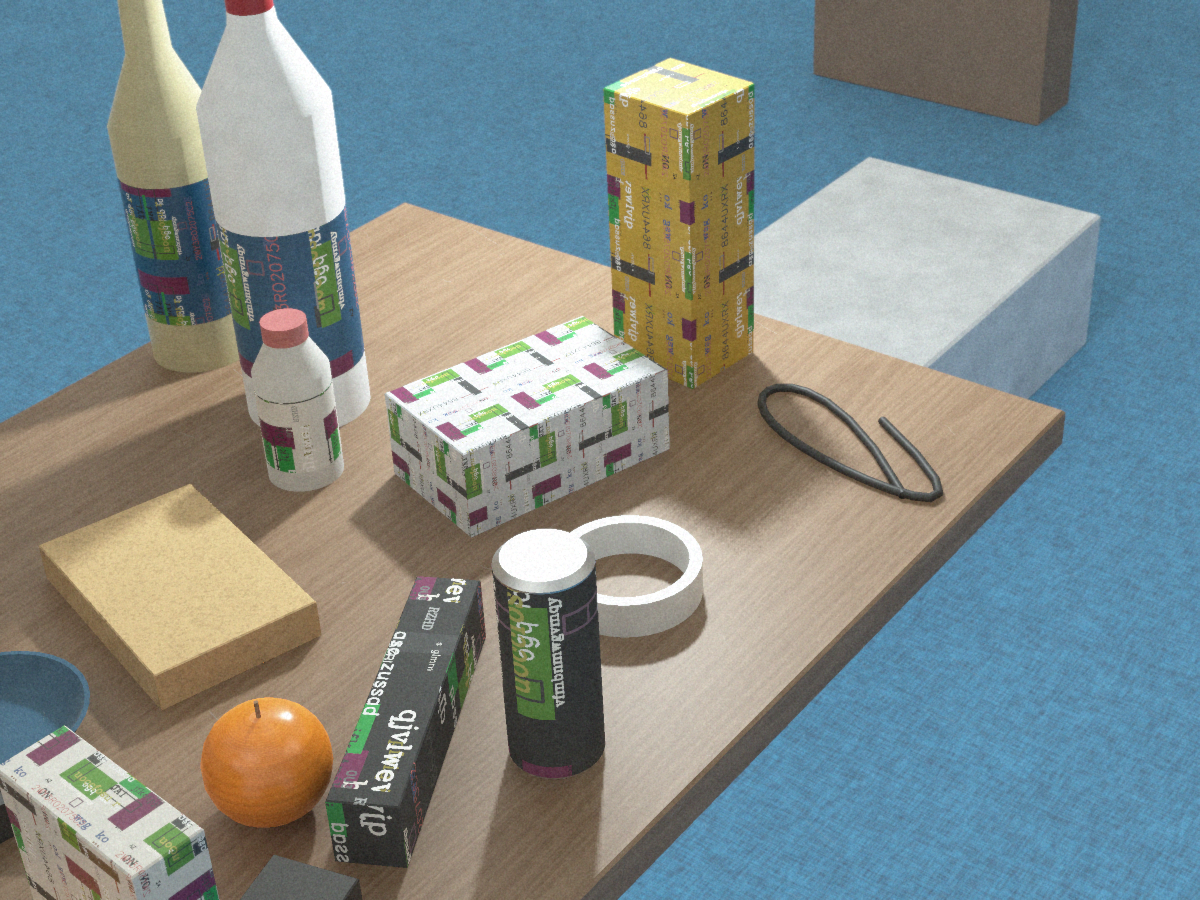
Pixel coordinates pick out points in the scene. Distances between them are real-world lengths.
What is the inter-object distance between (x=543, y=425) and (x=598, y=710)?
252 millimetres

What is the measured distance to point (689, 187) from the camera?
1.231 metres

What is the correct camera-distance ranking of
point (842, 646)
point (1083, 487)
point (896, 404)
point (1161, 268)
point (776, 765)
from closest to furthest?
point (842, 646), point (896, 404), point (776, 765), point (1083, 487), point (1161, 268)

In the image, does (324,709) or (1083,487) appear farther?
(1083,487)

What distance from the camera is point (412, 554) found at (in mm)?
1165

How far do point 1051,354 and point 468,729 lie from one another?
1792 mm

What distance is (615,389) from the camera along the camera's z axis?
47.19 inches

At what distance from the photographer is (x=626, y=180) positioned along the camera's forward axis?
1.271 m

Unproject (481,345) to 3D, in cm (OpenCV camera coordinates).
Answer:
(-9.0, -7.9, 138.5)

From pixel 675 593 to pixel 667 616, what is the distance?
16 mm

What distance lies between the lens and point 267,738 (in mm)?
935

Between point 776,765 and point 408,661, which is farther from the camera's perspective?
point 776,765

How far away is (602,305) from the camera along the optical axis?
1429mm

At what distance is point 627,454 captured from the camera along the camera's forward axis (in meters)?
1.230

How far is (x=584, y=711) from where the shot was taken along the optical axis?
964mm

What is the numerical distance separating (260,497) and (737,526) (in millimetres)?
320

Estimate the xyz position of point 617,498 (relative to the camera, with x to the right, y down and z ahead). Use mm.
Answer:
(12, 32, 1207)
